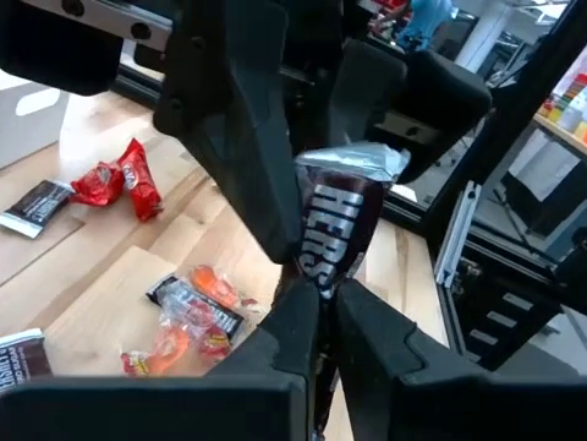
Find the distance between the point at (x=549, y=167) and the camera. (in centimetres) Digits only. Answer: 340.3
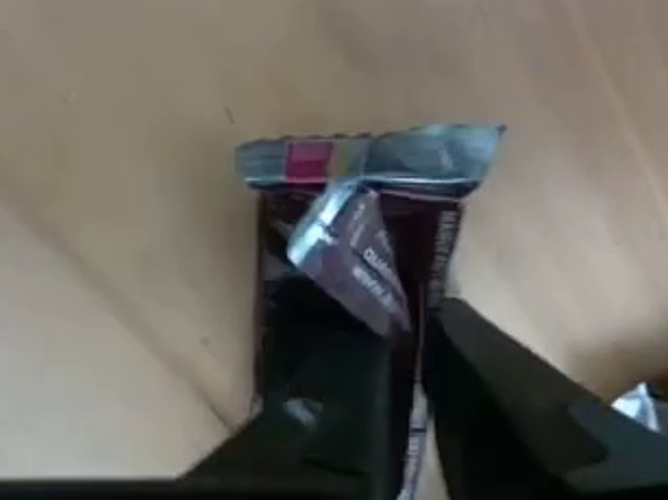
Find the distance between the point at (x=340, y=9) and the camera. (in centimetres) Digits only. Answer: 8.4
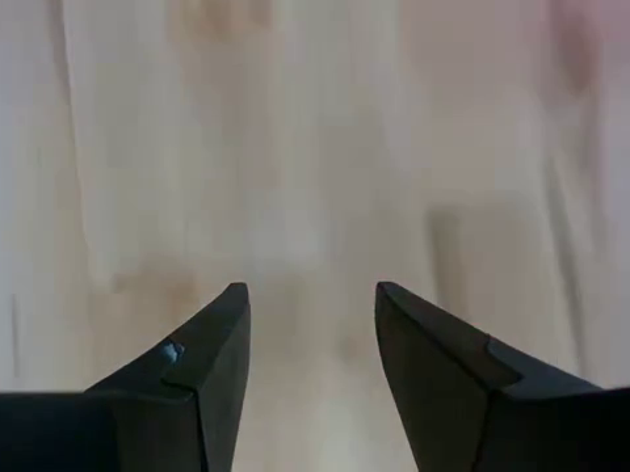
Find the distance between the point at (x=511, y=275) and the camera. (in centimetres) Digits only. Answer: 15.7
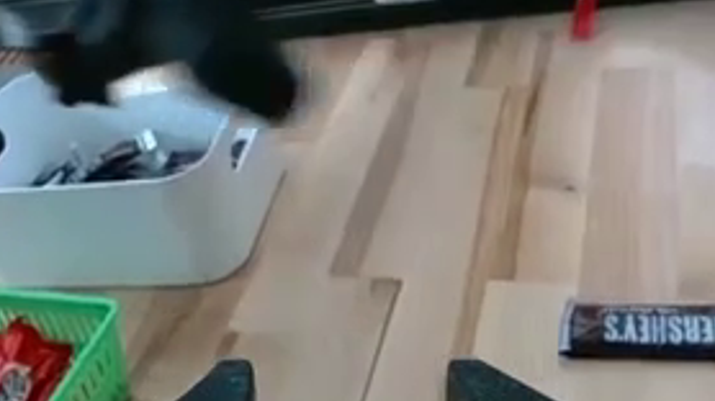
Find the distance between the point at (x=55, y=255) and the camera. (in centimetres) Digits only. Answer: 47.2
